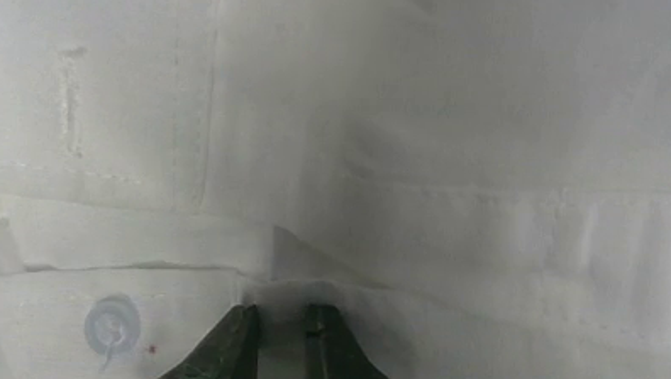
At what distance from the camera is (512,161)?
0.115 meters

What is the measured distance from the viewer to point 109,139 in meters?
0.136

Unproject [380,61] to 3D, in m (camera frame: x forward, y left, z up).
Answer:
(0.119, -0.007, 0.020)

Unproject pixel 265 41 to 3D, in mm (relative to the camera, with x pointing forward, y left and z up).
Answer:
(124, 12, 24)

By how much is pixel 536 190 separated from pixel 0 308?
116 mm

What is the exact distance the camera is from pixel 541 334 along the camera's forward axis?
4.77 inches

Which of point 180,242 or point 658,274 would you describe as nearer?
point 658,274

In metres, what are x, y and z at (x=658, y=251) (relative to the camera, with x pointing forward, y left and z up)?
(0.110, -0.048, -0.009)

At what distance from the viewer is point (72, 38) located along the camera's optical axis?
13.2cm

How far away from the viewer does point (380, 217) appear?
0.410 feet

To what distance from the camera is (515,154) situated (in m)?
0.114

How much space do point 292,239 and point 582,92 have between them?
0.055m

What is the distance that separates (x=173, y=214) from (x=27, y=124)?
1.31 inches

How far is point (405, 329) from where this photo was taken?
131 millimetres

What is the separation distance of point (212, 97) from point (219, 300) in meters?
0.039

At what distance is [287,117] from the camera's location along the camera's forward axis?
12.6cm

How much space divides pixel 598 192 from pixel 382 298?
4.1 centimetres

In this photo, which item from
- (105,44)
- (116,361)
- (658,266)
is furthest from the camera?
(116,361)

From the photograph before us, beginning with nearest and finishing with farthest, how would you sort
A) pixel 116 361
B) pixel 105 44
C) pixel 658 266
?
1. pixel 658 266
2. pixel 105 44
3. pixel 116 361

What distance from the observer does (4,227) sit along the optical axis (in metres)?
0.151

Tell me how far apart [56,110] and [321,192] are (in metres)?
0.053

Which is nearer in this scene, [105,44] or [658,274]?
[658,274]

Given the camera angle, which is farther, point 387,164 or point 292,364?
point 292,364
